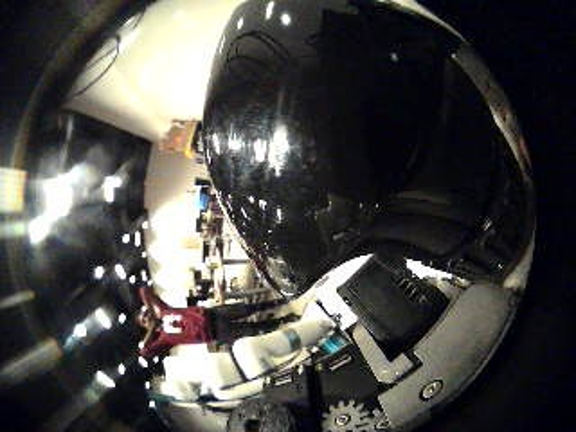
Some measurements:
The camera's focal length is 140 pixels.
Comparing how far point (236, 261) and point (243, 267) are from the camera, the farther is point (243, 267).
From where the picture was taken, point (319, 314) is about 438 mm away.
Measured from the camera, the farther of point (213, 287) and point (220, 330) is point (213, 287).
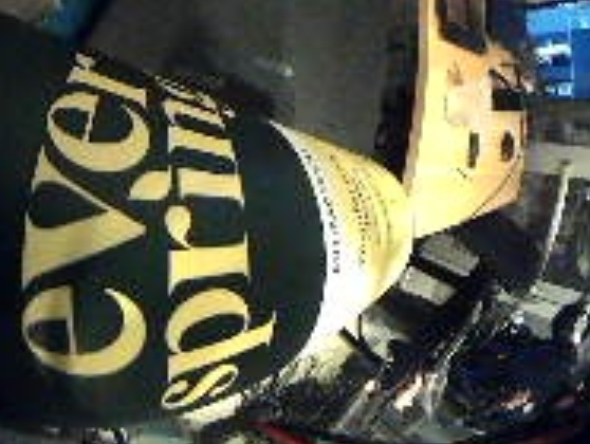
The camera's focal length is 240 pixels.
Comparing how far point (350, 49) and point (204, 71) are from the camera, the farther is point (350, 49).
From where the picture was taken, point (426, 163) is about 424 mm away.
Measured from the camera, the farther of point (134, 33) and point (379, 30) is point (379, 30).
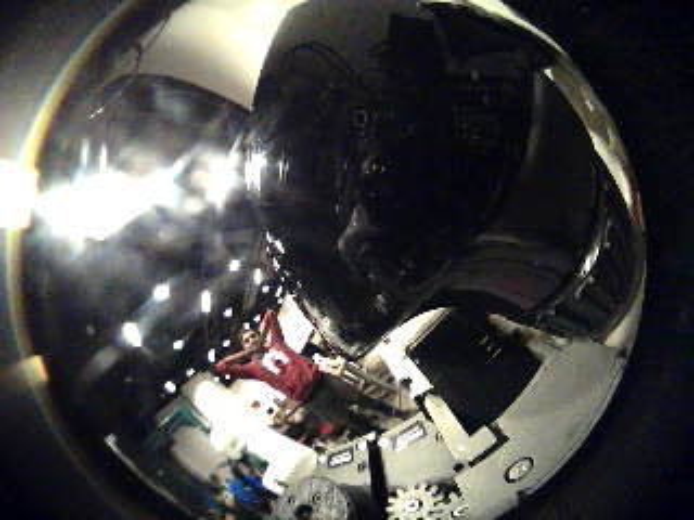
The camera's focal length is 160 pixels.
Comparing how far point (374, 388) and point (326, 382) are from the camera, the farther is point (374, 388).
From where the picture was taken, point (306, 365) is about 1118 mm away.
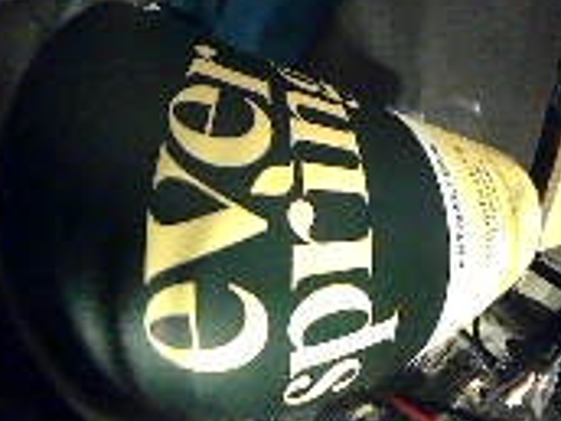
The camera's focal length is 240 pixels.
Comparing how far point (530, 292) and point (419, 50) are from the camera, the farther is point (530, 292).
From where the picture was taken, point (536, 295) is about 1510 mm away.
